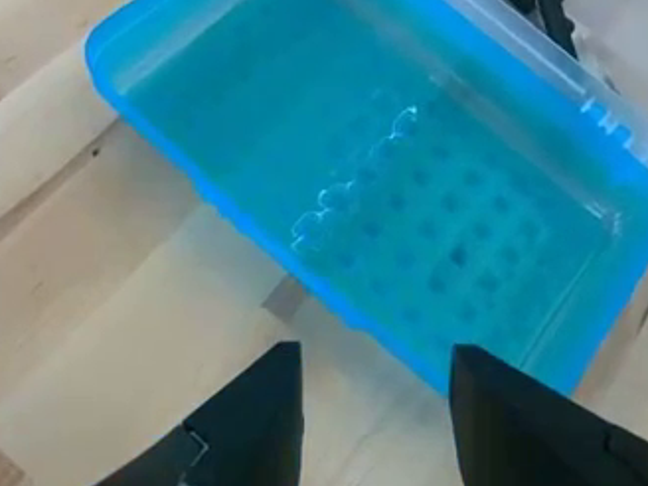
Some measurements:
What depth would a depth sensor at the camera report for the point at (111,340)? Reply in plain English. That's 23.2 centimeters.
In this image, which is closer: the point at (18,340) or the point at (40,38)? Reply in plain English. I'd say the point at (18,340).
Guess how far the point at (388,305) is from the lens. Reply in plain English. I'd say 25.6 centimeters.
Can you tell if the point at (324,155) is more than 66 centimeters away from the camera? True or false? false
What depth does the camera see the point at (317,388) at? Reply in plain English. 24.1 centimeters from the camera.
